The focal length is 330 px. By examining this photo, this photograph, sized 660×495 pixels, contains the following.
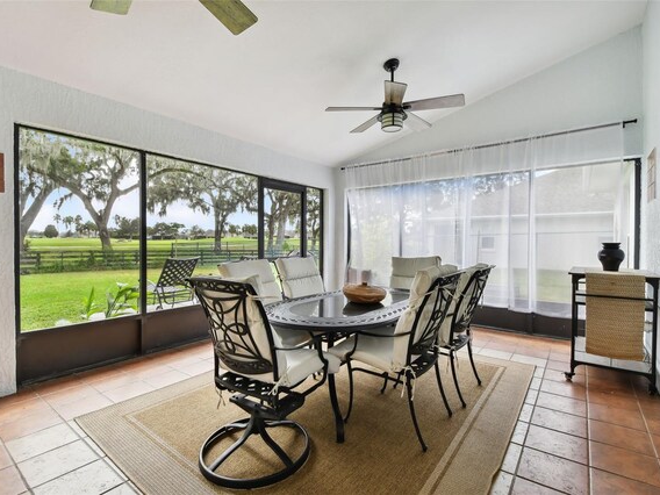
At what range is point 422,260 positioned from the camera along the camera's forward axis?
349cm

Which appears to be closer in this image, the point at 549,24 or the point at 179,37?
the point at 179,37

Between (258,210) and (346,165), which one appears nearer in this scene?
(258,210)

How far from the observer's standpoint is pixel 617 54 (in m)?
3.56

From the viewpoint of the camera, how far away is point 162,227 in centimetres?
354

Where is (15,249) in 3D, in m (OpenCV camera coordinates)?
(-2.46, 0.01, 2.55)

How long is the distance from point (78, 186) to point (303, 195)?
3.00 m

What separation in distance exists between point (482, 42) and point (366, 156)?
245 centimetres

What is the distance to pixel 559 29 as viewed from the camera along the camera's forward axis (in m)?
3.30

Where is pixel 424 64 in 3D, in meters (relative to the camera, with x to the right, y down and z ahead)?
(0.98, -1.89, 3.40)

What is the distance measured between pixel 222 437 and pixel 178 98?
293 centimetres

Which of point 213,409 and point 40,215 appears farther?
point 40,215

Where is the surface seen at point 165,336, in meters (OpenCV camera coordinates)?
(-1.79, 0.97, 3.57)

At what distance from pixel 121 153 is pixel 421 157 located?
3793 mm

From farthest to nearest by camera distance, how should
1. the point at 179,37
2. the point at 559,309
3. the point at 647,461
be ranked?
the point at 559,309 > the point at 179,37 > the point at 647,461

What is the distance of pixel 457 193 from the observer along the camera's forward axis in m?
4.55

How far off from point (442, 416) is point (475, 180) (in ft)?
10.6

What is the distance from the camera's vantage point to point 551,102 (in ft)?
12.9

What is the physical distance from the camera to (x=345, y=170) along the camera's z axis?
561 centimetres

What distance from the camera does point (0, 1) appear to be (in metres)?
1.98

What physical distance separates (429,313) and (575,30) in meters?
3.55

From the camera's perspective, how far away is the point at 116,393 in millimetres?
2555

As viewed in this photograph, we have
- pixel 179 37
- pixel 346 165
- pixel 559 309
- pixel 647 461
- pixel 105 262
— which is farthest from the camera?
pixel 346 165
